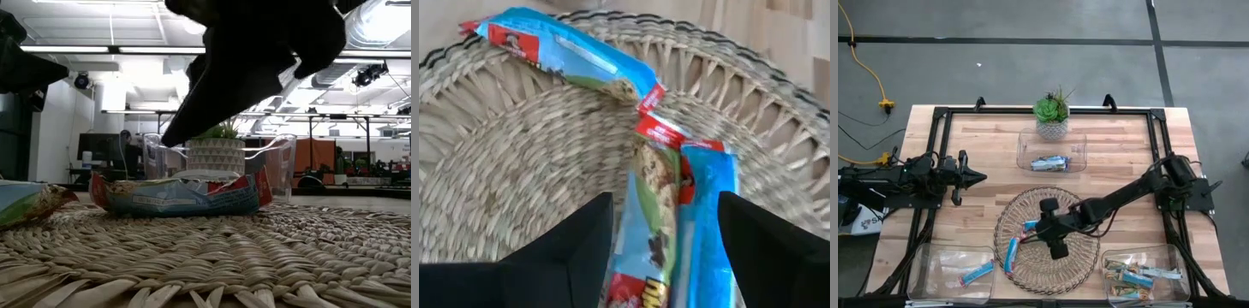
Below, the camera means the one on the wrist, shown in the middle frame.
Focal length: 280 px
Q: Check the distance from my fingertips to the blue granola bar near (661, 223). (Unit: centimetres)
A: 4.0
